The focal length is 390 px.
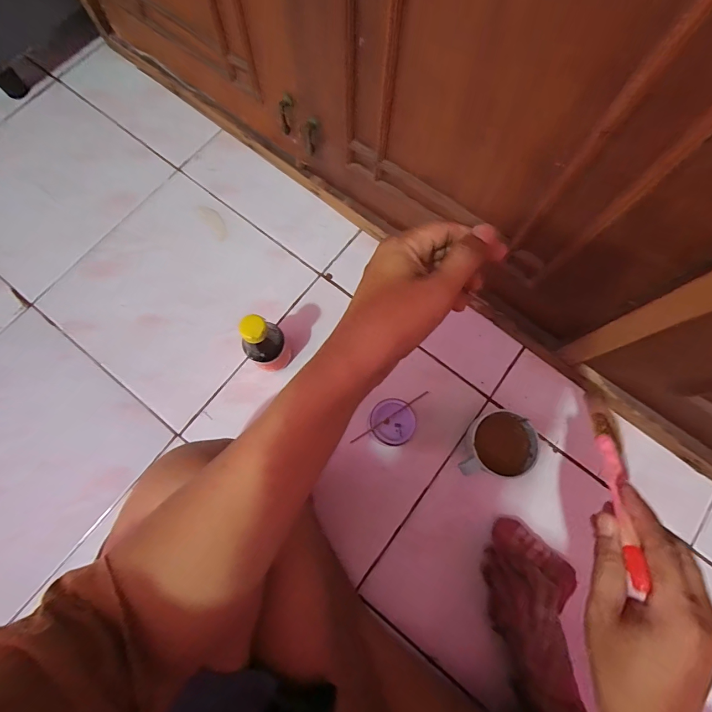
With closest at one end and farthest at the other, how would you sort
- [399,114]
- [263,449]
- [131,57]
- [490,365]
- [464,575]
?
[263,449], [399,114], [464,575], [490,365], [131,57]

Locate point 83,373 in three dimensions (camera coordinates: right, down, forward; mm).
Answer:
(-410, 26, 585)

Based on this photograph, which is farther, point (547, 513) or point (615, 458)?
point (547, 513)

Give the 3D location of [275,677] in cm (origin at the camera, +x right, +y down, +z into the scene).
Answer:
(-6.4, 25.5, 32.2)

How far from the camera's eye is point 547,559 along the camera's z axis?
48.0cm

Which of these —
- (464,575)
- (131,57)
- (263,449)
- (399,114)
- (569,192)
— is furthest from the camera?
(131,57)

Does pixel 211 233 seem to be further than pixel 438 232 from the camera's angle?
Yes

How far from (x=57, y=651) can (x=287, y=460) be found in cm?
15.4

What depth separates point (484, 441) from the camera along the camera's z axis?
1.548ft

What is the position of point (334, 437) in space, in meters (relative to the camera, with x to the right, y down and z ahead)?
(-0.015, 0.057, 0.276)

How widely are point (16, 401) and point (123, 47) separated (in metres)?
0.607

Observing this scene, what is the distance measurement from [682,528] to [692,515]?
0.070 feet

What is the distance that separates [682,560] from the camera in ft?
0.898

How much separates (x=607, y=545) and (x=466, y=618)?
27.7 cm

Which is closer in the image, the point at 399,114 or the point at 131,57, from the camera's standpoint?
the point at 399,114

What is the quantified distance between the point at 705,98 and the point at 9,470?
849 millimetres

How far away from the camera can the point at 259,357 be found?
0.467m

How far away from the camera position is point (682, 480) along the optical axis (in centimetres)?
53.8

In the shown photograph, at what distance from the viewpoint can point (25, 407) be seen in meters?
0.565

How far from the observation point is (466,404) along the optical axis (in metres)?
0.548

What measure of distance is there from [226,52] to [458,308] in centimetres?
48.6

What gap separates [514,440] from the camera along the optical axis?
47.2 cm

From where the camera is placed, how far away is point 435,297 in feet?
0.798
